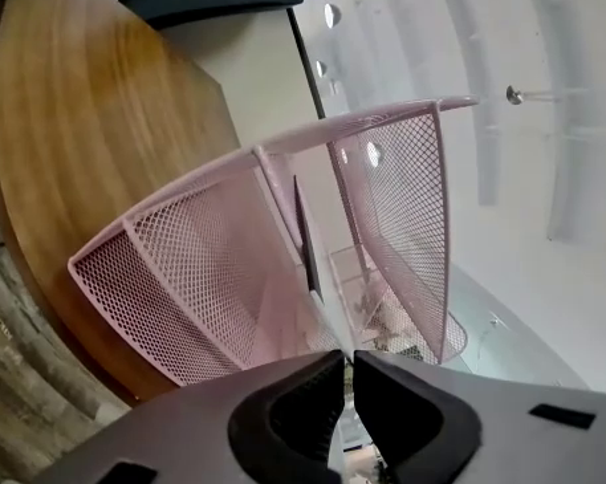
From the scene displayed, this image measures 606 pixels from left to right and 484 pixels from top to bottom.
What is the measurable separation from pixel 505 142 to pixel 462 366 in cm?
360.3

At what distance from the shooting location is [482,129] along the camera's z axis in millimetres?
2027

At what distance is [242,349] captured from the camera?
0.142 m

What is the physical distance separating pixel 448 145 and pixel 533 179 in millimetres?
1649

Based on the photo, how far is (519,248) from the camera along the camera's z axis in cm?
147.0

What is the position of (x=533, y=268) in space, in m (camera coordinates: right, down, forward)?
(2.314, 0.249, 1.191)

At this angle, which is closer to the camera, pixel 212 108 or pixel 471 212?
pixel 212 108

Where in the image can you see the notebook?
[309,251]

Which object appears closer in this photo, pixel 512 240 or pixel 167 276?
pixel 167 276

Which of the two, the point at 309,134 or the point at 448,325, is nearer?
the point at 309,134

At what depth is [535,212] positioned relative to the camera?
1567 millimetres

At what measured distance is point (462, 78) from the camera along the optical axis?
6.369 feet

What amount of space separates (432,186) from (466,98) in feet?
0.187

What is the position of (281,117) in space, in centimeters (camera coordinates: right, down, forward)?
(-7.8, -38.2, 57.8)

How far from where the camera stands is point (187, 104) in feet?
1.093

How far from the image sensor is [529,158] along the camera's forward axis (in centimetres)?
144.5

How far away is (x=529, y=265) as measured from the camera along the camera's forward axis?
1242mm

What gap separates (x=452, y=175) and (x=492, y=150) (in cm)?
94.9
